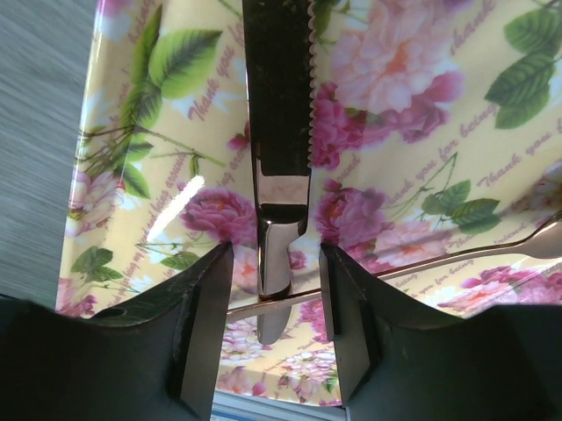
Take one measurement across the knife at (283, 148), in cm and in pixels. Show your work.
Physical size ≈ 1.7 cm
Edges: (252, 150), (308, 147)
Size in pixels = √((308 − 252)² + (150 − 147)²) = 56 px
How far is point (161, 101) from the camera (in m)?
0.103
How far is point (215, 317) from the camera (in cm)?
11.5
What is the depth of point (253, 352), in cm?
23.4
